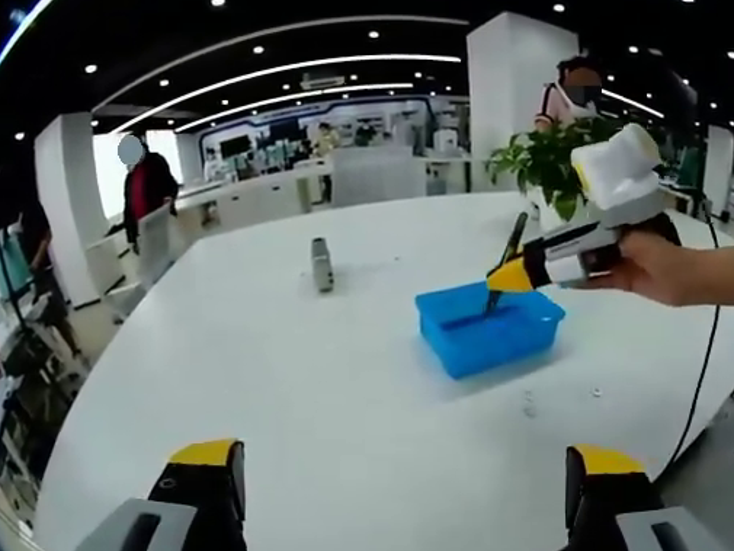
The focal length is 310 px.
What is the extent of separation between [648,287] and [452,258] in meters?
0.455

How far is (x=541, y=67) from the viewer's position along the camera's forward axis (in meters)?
2.313

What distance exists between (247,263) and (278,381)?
0.467 m

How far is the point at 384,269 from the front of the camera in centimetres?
61.9

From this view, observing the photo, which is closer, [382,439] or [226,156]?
[382,439]

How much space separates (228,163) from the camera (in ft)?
15.920

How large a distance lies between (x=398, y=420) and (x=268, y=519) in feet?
0.554

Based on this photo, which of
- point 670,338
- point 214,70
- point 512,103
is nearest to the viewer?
point 670,338

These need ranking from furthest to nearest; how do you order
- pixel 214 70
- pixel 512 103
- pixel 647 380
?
pixel 214 70, pixel 512 103, pixel 647 380

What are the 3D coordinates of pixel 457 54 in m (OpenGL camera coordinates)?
(1.347, 3.755, -4.026)

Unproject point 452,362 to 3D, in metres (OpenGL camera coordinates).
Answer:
(0.093, -0.096, -0.319)

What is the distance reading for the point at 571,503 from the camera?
0.196ft

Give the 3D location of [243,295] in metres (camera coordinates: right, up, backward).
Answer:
(-0.256, -0.038, -0.598)

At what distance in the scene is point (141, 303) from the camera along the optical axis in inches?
25.58

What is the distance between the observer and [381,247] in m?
0.729

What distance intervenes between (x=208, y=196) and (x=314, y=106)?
3.144 meters

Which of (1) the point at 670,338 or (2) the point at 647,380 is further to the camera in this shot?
(1) the point at 670,338

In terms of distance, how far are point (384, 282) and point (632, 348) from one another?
43.9 centimetres

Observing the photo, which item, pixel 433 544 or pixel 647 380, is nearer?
pixel 433 544

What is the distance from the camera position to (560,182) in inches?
23.55

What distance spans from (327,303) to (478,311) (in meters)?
0.252

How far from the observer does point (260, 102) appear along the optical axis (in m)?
4.807

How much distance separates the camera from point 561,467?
0.652 ft
